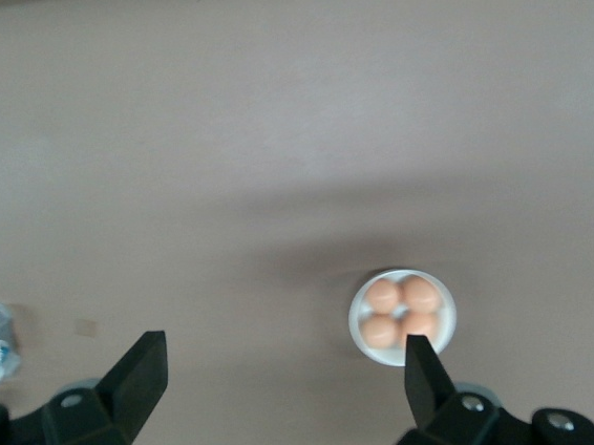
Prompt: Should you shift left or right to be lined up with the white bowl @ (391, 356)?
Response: Right.

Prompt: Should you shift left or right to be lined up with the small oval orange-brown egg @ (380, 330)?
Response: Right.

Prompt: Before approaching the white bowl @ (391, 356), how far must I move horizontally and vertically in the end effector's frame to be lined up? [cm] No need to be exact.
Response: Right: 11 centimeters, down: 17 centimeters.

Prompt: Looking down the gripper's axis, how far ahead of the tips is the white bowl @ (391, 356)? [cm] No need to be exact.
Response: 31 centimeters.

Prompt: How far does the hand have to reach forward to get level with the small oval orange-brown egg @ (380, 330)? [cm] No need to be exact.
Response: 30 centimeters.

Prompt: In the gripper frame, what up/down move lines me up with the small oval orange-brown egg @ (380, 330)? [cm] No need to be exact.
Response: Down: 14 centimeters.

